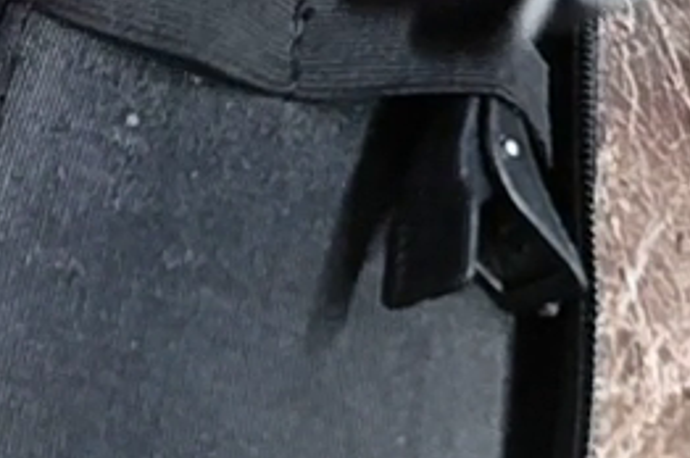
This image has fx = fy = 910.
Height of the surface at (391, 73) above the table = 2 cm
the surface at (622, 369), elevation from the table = 0 cm
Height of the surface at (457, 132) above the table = 2 cm
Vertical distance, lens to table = 10 cm
